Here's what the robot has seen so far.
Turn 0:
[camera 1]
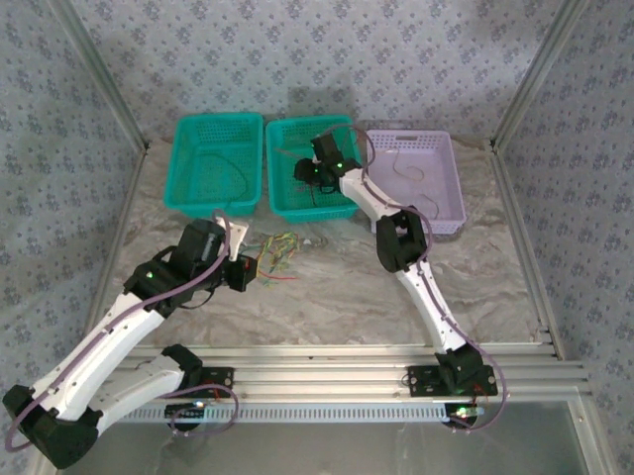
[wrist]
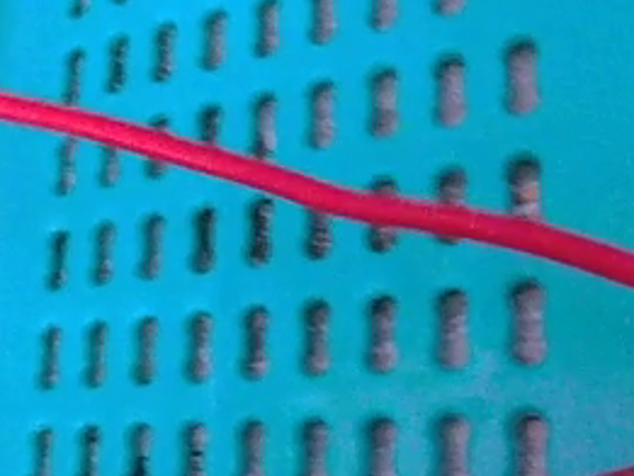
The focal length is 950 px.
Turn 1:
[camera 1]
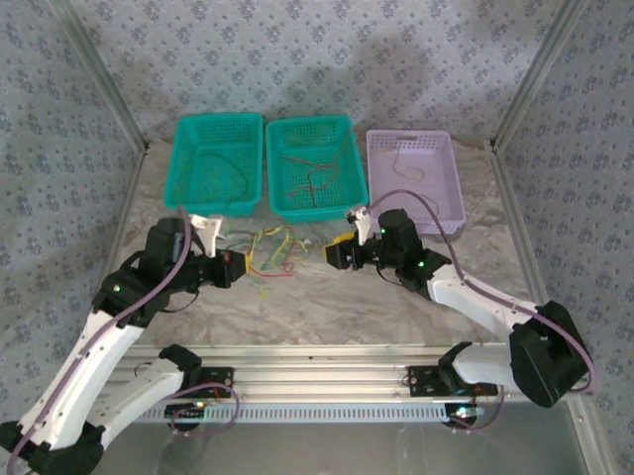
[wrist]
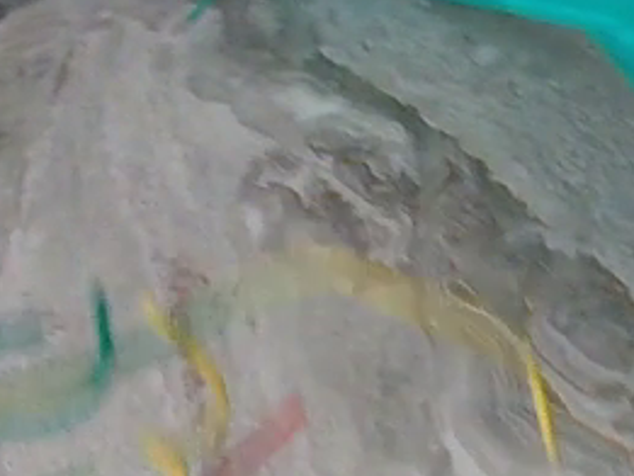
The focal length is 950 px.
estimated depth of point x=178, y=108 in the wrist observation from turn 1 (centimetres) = 47.3
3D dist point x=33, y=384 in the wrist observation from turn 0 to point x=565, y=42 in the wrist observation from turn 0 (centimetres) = 8.6
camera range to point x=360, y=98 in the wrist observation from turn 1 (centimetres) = 41.1
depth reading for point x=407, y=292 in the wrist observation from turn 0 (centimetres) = 11.4
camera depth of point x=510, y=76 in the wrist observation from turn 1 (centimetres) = 37.6
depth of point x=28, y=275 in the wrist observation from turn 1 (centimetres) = 44.9
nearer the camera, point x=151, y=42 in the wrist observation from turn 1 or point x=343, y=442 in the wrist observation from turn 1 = point x=343, y=442 in the wrist observation from turn 1
